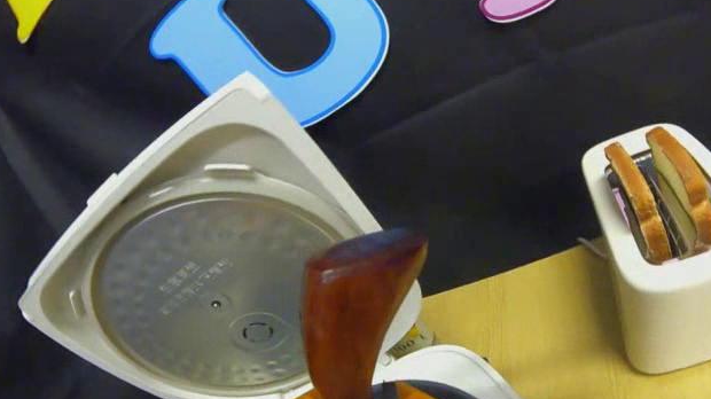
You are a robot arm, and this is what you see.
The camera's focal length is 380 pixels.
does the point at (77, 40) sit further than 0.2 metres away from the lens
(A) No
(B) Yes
B
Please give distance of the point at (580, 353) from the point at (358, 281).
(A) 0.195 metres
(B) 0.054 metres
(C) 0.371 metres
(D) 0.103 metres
C
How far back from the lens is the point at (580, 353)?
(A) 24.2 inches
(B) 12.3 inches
B
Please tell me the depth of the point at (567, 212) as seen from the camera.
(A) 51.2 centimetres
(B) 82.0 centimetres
A
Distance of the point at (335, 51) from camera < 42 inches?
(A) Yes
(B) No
A
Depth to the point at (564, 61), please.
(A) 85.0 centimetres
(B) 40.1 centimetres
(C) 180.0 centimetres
B
